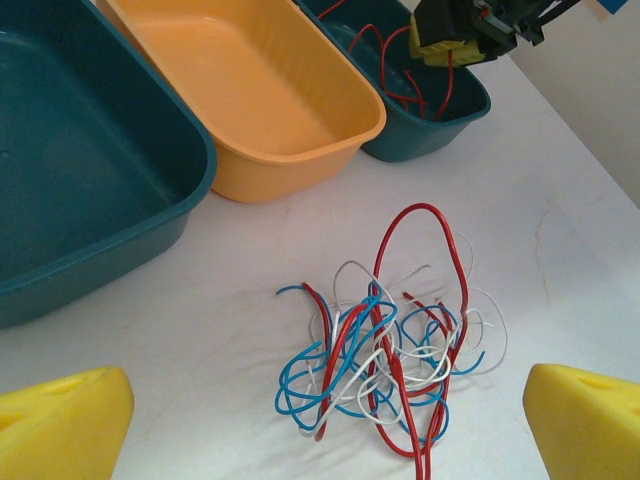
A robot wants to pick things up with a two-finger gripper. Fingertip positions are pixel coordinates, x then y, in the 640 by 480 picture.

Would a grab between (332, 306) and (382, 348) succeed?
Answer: Yes

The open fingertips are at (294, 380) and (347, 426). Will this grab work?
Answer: No

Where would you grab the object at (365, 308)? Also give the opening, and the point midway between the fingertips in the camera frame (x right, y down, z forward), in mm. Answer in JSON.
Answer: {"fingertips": [[313, 321], [380, 366]], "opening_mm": 49, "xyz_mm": [16, 63, 236]}

